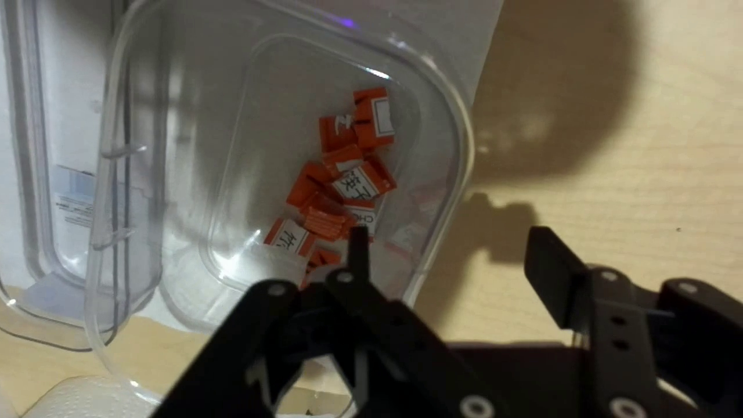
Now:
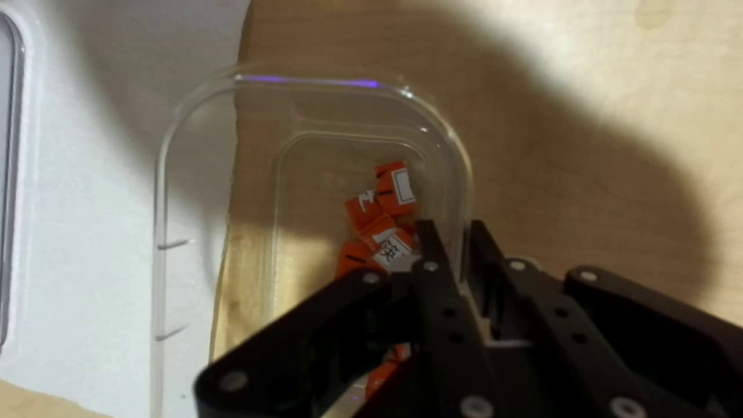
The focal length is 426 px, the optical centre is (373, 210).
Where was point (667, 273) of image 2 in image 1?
out of view
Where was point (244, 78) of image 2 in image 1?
out of view
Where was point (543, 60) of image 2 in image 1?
out of view
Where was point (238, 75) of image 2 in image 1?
out of view
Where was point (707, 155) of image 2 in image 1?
out of view
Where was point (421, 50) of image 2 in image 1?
out of view
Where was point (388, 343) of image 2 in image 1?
on the gripper
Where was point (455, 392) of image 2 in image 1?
on the gripper
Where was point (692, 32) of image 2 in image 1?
out of view
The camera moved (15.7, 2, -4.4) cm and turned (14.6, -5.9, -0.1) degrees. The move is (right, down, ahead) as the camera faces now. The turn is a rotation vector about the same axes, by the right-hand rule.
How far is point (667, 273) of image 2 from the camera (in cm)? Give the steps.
In image 1: out of view, so can't triangulate
Depth ≈ 22.1 cm
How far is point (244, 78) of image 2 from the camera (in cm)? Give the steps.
In image 1: out of view, so can't triangulate
Depth ≈ 25.1 cm
